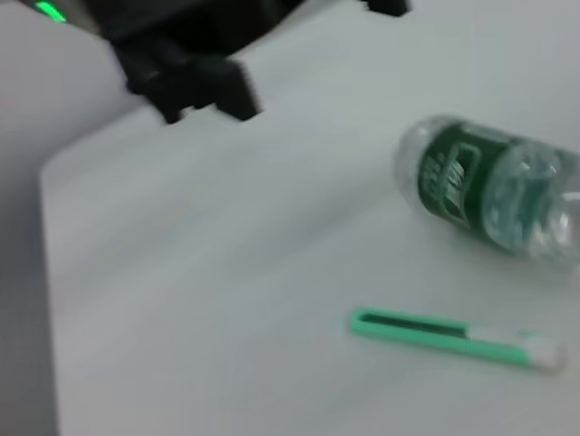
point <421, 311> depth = 49 centimeters
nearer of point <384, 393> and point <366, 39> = point <384, 393>
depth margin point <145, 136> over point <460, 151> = 34 centimeters
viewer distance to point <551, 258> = 45 centimeters
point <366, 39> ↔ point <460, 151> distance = 33 centimeters
